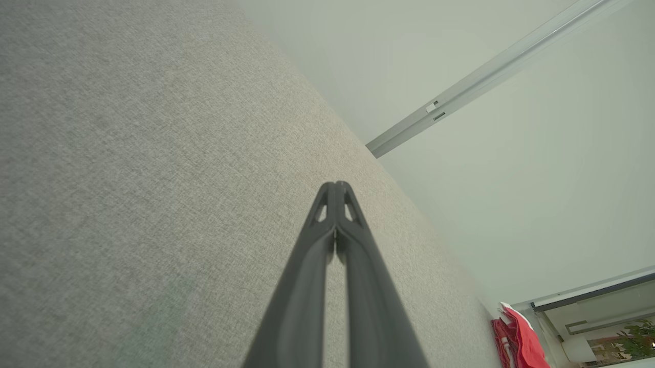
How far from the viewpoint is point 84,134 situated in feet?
0.45

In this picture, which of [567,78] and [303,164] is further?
[567,78]

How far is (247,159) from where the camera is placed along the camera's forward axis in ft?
0.71

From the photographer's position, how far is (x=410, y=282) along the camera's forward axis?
31.5 cm

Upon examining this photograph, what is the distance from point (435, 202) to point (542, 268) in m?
0.52

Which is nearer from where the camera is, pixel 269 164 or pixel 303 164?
pixel 269 164

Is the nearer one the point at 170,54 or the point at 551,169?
the point at 170,54

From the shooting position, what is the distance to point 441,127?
729 millimetres

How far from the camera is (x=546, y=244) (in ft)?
2.82

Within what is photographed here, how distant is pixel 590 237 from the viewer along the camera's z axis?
2.632ft

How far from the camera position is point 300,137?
0.29 metres

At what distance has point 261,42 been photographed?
1.154 ft

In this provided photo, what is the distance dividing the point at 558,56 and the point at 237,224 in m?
0.79

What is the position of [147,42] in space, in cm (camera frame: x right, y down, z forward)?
(-15.0, -11.1, 20.0)

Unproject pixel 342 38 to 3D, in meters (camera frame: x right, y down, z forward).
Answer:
(0.039, -0.357, 0.641)

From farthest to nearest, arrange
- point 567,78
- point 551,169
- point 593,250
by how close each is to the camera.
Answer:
point 593,250, point 551,169, point 567,78

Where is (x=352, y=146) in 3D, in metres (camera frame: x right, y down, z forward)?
(0.040, -0.047, 0.402)

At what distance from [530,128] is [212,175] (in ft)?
2.68

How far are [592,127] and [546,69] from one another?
21.8 cm

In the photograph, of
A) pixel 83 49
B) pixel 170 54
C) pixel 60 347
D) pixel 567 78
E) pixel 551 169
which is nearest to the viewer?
pixel 60 347

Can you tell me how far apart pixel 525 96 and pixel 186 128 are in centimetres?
78.1

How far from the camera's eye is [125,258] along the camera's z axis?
0.13 metres

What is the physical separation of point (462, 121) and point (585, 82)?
28.9 cm
